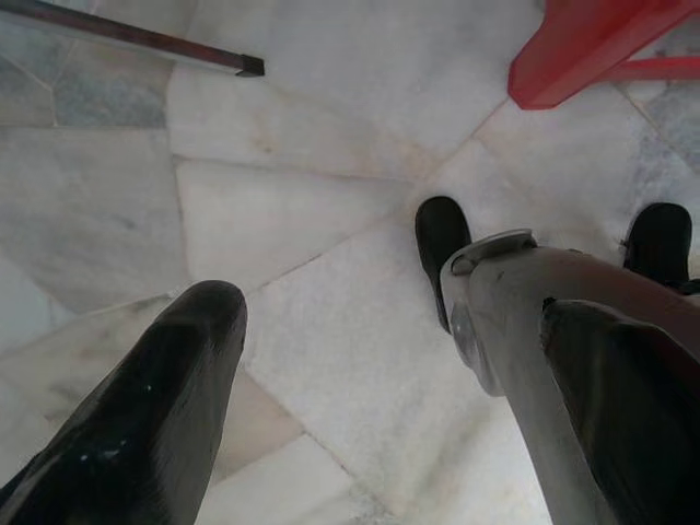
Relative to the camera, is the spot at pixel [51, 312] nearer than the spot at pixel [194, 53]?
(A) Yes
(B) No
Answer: (B)
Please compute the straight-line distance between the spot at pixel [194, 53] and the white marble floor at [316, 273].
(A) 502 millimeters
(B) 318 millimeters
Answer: (B)
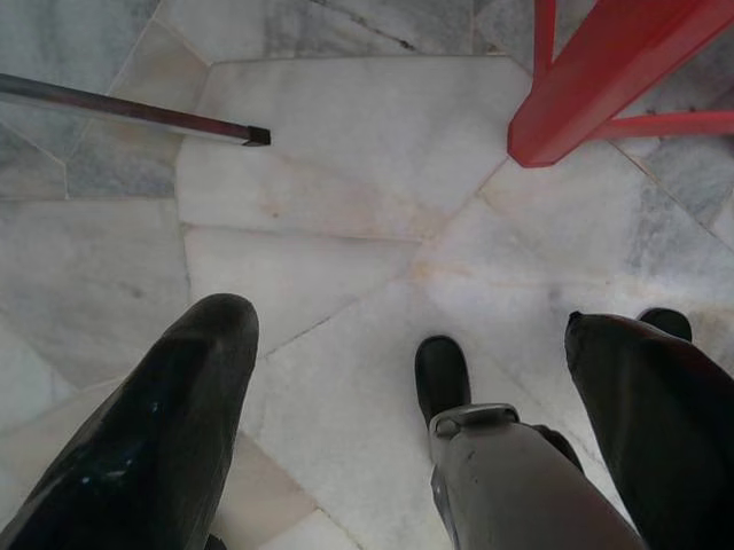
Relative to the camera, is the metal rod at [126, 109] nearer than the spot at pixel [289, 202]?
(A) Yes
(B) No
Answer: (A)
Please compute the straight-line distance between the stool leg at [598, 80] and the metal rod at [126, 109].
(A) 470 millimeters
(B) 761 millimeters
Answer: (A)
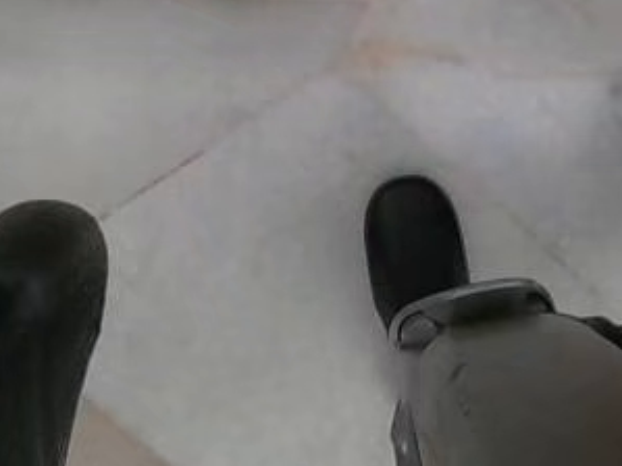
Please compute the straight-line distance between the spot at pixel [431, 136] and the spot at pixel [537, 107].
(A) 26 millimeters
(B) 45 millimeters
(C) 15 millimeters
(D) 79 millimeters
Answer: (D)
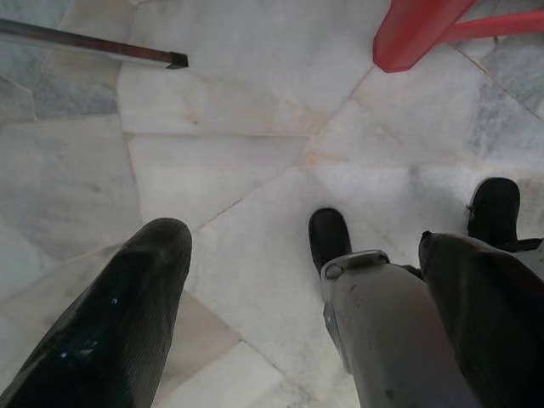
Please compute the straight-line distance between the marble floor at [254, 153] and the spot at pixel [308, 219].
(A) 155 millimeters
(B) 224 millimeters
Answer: (A)
